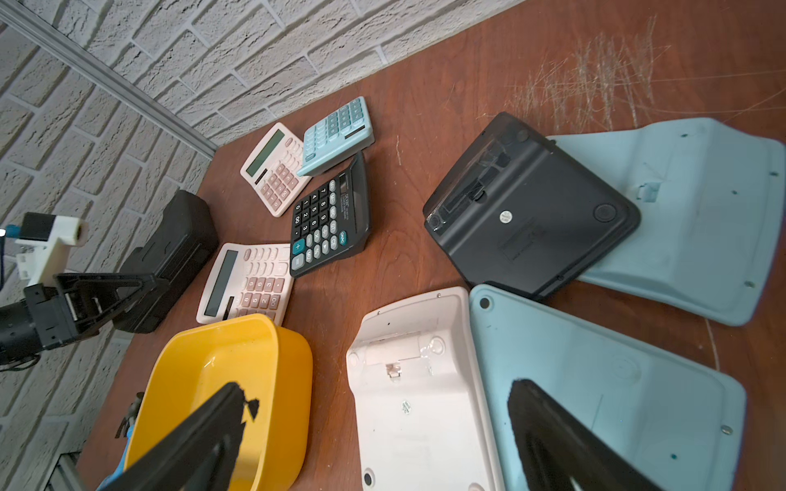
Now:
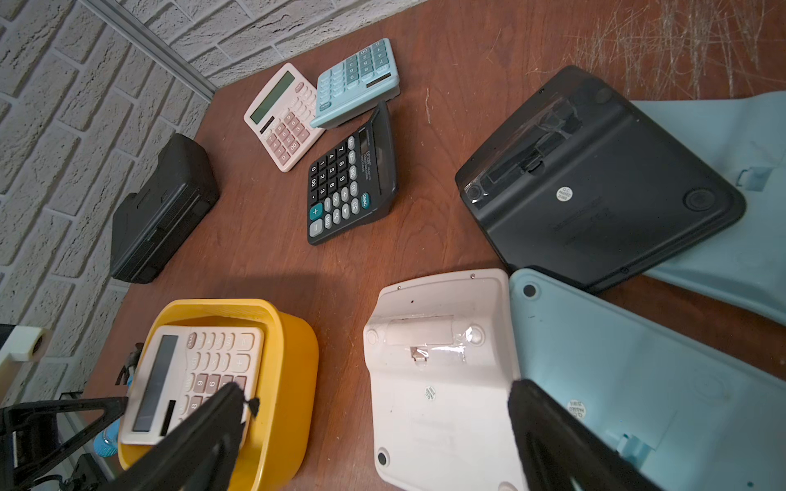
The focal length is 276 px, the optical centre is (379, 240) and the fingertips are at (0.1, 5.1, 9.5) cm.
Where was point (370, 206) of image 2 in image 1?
[347, 242]
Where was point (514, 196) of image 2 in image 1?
[467, 222]
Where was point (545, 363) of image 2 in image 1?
[502, 365]
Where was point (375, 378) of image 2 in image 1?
[359, 400]
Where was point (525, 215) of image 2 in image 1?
[477, 237]
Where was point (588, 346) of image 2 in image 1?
[534, 346]
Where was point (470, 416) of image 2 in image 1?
[440, 424]
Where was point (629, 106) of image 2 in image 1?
[544, 142]
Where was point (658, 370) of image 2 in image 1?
[586, 360]
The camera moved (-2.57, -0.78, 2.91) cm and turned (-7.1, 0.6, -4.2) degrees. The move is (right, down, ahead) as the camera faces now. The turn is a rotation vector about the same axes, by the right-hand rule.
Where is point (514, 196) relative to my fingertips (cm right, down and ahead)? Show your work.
In image 1: (467, 222)
Lens distortion: small
Without the rotation = (467, 222) rotated by (7.1, -0.6, 4.2) degrees = (467, 194)
Disparity in x = 467 - 514 = -47 px
Pixels from centre = 467 - 379 = 88 px
Depth = (focal length * move right - pixels from centre * move ahead) / disparity = (276 * (-2.57) - 88 * 2.91) / (-47) = (-709.32 - 256.08) / (-47) = -965.4 / (-47) = 20.5 cm
Right of the camera ≈ 10.1 cm
Down from the camera ≈ -3.1 cm
Offset = (right, down, depth) - fingertips = (10.1, -3.1, 20.5) - (0.1, 5.1, 9.5) = (10.0, -8.2, 11.0) cm
Is that point where the fingertips would close? no
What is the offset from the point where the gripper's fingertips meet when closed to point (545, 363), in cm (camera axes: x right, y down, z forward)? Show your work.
In image 1: (502, 365)
Lens distortion: small
Without the rotation = (502, 365) rotated by (7.1, -0.6, 4.2) degrees = (485, 333)
Disparity in x = 485 - 545 = -60 px
Pixels from centre = 485 - 379 = 106 px
Depth = (focal length * move right - pixels from centre * move ahead) / disparity = (276 * (-2.57) - 106 * 2.91) / (-60) = (-709.32 - 308.46) / (-60) = -1017.78 / (-60) = 17.0 cm
Right of the camera ≈ 10.2 cm
Down from the camera ≈ 7.0 cm
Offset = (right, down, depth) - fingertips = (10.2, 7.0, 17.0) - (0.1, 5.1, 9.5) = (10.1, 1.9, 7.5) cm
Is that point where the fingertips would close? no
